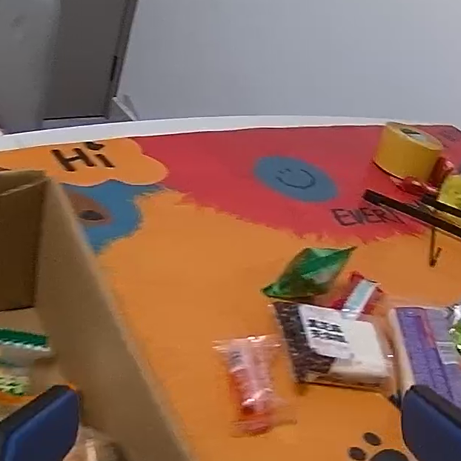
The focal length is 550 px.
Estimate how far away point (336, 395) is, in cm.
35.0
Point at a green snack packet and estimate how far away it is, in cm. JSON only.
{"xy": [307, 276], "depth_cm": 38.7}
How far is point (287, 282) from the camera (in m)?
0.403
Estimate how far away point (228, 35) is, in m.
1.523
